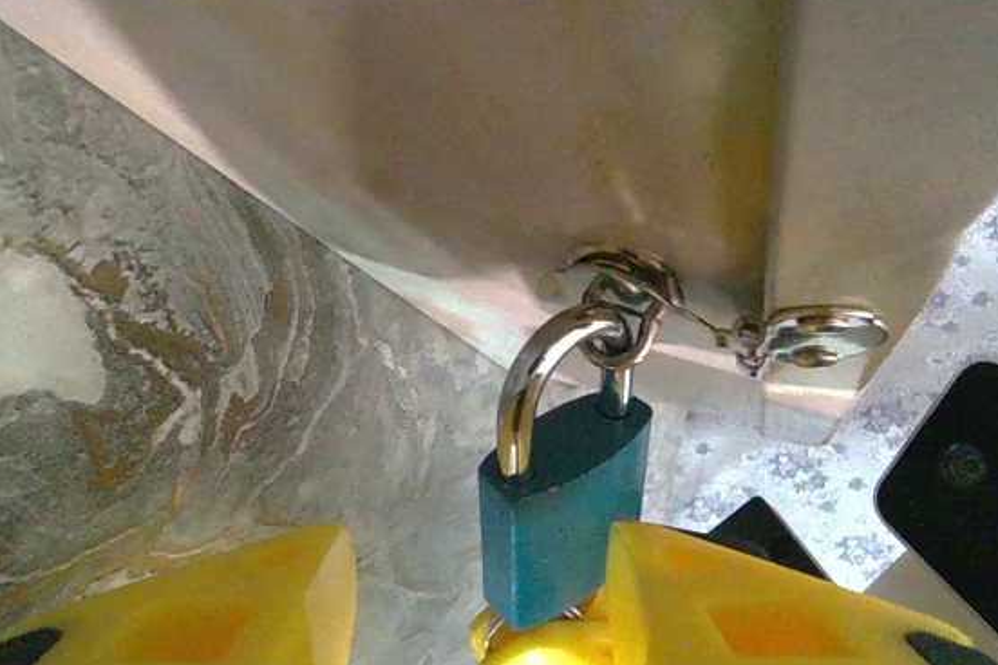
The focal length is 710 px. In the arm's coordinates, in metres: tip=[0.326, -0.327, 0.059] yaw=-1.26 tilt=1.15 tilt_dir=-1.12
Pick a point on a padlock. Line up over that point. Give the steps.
Padlock: pixel (561, 492)
Spot straight below the gripper: (479, 562)
Gap right in the picture ≈ 0.006 m
Gap up in the picture ≈ 0.009 m
Picture right, in the arm's axes = (cos(yaw), sin(yaw)) = (cos(-1.26), sin(-1.26)) = (0.306, -0.952)
Picture up, in the arm's axes = (-sin(yaw), cos(yaw)) = (0.952, 0.306)
Move = gap right × picture right + gap up × picture up = 0.006 × (0.306, -0.952) + 0.009 × (0.952, 0.306) = (0.010, -0.003) m
New position = tip + move = (0.326, -0.327) + (0.010, -0.003) = (0.336, -0.330) m
Distance to move = √(0.010² + (-0.003)²) = 0.010 m
Lined up before the move (within 0.02 m)? 0.010 < 0.02, so yes
